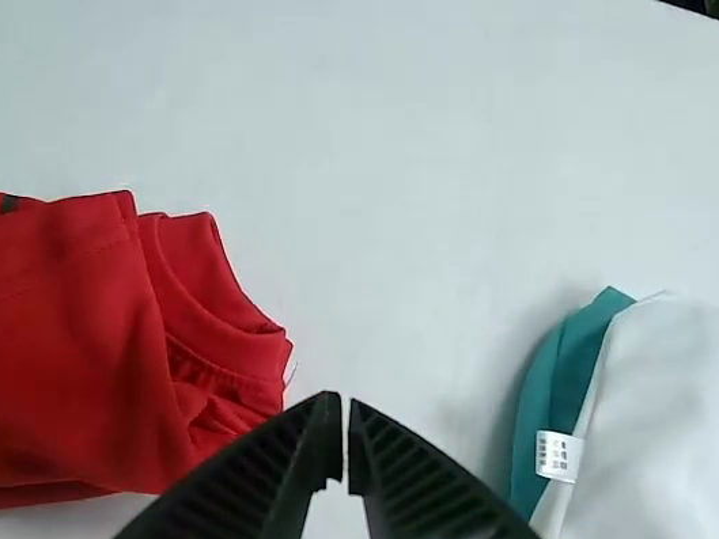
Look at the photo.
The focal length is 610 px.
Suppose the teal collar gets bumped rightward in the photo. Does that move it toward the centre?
No.
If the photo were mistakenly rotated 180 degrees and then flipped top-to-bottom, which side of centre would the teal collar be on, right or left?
Left.
